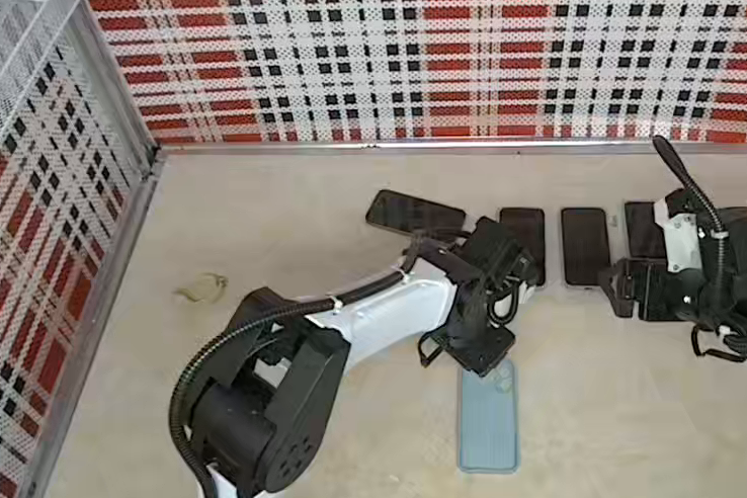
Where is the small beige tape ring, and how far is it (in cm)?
(210, 285), 104.5 cm
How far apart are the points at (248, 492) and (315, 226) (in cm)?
62.7
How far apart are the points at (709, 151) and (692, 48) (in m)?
0.198
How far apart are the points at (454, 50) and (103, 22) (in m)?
0.515
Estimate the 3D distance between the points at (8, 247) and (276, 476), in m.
0.596
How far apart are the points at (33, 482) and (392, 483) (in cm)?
45.6
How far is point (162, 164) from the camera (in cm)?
123.6
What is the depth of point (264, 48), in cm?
113.5
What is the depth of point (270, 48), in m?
1.136
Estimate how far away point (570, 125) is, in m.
1.269
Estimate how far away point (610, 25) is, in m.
1.116
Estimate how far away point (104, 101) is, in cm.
113.9
